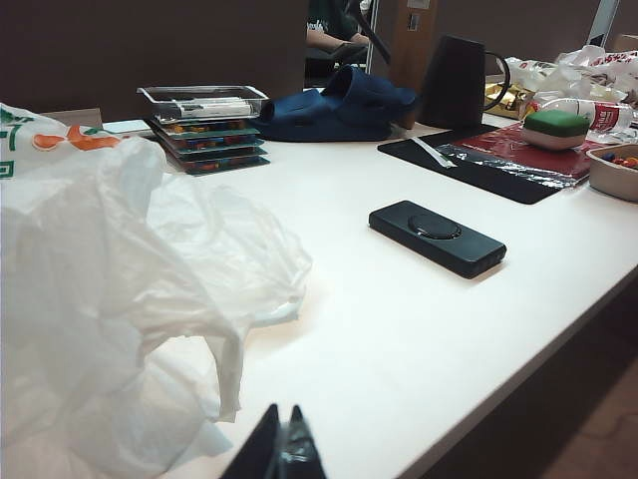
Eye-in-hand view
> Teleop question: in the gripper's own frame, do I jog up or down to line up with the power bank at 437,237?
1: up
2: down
2
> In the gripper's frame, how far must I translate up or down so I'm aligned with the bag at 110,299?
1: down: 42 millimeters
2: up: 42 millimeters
1
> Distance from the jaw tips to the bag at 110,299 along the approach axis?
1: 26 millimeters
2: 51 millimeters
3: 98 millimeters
3
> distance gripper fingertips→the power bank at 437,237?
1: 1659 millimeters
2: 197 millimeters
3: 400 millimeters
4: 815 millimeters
3
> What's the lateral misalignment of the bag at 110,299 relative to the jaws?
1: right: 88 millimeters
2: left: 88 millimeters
2
